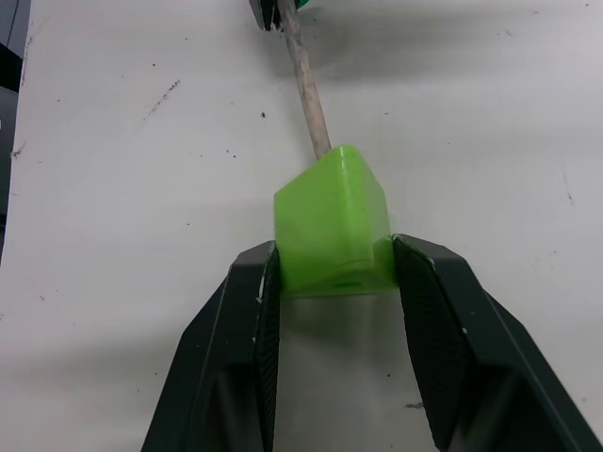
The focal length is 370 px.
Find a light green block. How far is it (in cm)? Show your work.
Position in the image: (332, 220)
Edge pixels: (324, 158), (340, 294)
Apparent size = √((340 - 324)² + (294 - 158)²) = 137 px
True size ≈ 3.2 cm
Distance from the camera = focal length · true size / apparent size = 370 · 3.2 / 137 = 8.6 cm
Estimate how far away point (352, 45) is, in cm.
12.6
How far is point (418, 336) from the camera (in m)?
0.077
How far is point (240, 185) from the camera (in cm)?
11.0
